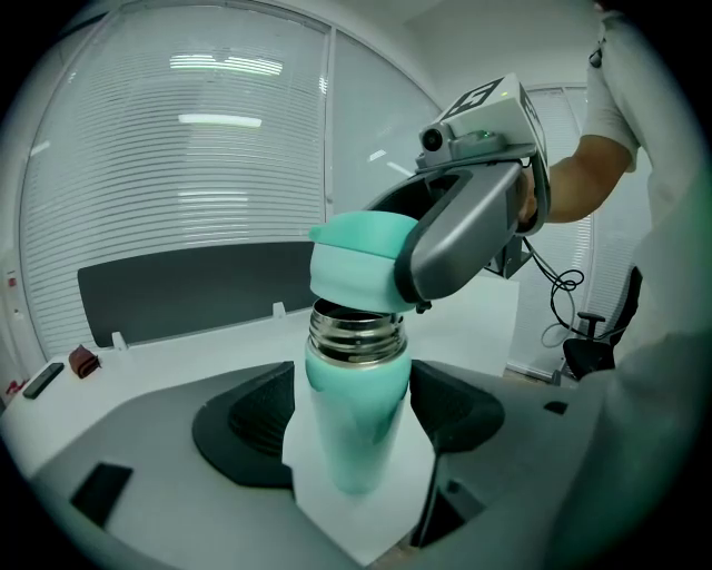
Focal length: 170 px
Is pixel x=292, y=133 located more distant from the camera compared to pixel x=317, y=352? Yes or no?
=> yes
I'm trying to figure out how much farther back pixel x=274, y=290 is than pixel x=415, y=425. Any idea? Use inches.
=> Roughly 13.6 in.
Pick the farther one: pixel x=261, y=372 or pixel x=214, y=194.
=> Pixel x=214, y=194 is the more distant one.
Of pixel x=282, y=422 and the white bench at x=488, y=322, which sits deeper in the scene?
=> The white bench at x=488, y=322 is further away.
